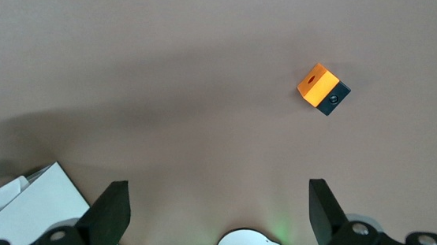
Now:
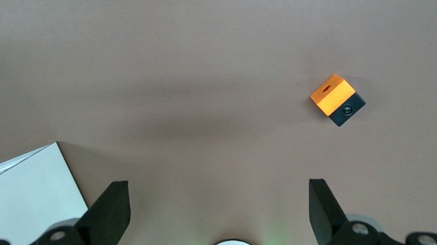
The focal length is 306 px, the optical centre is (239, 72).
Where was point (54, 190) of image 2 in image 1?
[63, 208]
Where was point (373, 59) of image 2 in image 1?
[355, 43]
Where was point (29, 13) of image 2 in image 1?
[6, 41]
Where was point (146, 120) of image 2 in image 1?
[140, 130]
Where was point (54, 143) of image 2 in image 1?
[55, 163]
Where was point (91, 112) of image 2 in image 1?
[85, 129]
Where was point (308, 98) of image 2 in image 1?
[295, 89]
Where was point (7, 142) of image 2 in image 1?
[10, 167]
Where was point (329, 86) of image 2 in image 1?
[313, 76]
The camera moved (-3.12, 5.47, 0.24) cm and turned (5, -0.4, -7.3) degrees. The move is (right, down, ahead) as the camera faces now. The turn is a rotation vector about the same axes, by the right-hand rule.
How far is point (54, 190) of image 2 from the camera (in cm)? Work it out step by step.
Same point in image 1: (63, 208)
Lens distortion: small
With the camera's turn undone = (63, 208) rotated by (-5, 0.4, 7.3) degrees = (41, 216)
Parallax in y = 216 − 190 = 26 px
Pixels from centre = 216 − 72 = 144 px
Depth = (focal length × move down − pixels from centre × move ahead) ÷ parallax = (306 × 5.47 − 144 × 0.24) ÷ 26 = (1673.82 − 34.56) ÷ 26 = 1639.26 ÷ 26 = 63.0 cm
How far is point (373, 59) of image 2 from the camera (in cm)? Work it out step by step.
Same point in image 1: (355, 43)
Lens distortion: small
With the camera's turn undone = (355, 43) rotated by (-5, 0.4, 7.3) degrees = (358, 85)
Parallax in y = 85 − 59 = 26 px
Pixels from centre = 85 − 72 = 13 px
Depth = (focal length × move down − pixels from centre × move ahead) ÷ parallax = (306 × 5.47 − 13 × 0.24) ÷ 26 = (1673.82 − 3.12) ÷ 26 = 1670.7 ÷ 26 = 64.3 cm
